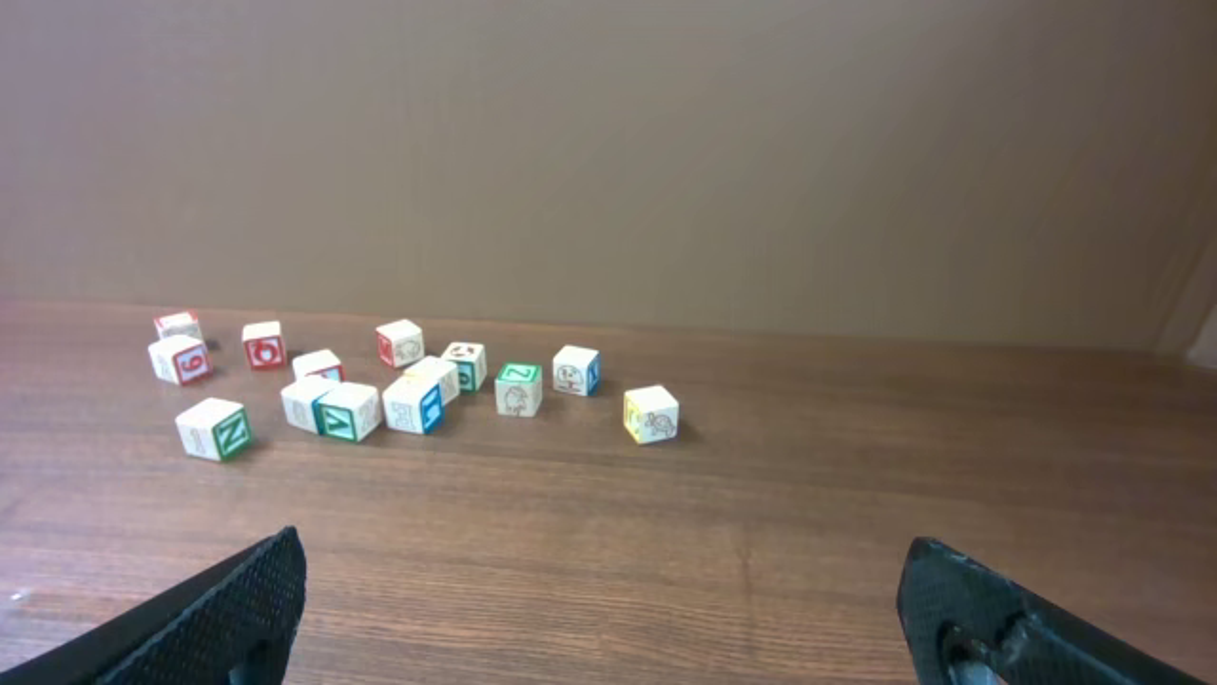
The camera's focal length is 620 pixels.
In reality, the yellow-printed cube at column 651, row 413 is 44 mm wide.
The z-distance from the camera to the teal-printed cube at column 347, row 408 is 433 mm.
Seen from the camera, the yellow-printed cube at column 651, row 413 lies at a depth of 441 mm.
